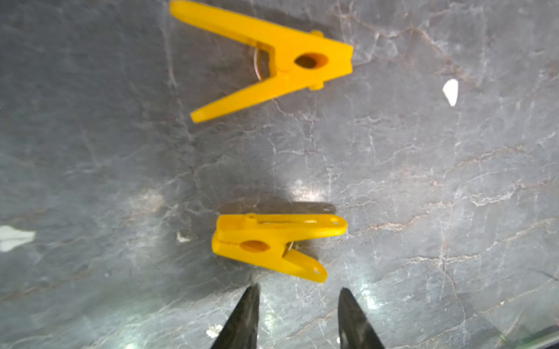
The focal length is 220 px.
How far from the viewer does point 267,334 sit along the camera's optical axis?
12.0 cm

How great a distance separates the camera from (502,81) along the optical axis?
0.105m

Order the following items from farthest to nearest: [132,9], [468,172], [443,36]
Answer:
[468,172], [443,36], [132,9]

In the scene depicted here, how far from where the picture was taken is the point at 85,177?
77 millimetres

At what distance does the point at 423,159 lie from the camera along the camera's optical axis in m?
0.109

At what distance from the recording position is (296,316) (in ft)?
0.398

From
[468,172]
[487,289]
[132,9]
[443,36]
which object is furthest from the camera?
[487,289]

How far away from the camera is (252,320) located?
87 mm

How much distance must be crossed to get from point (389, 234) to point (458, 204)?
0.049m

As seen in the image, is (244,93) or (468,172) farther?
(468,172)

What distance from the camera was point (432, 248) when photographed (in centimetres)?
13.3

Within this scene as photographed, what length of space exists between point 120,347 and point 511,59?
0.719 feet

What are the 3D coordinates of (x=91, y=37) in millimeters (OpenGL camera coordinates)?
(-52, 36, -65)

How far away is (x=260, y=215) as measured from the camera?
9.3cm

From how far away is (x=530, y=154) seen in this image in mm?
129

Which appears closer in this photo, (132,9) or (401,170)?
(132,9)

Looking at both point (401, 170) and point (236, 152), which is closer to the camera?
point (236, 152)

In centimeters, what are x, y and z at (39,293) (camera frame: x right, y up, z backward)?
(-8.3, -3.9, -8.5)

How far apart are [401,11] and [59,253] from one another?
14.9 cm

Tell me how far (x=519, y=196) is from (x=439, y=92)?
0.363 ft

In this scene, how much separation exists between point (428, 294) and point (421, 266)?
2.8 cm

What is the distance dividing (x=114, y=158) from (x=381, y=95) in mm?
101

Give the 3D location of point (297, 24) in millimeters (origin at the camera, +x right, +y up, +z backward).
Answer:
(6, 48, -76)
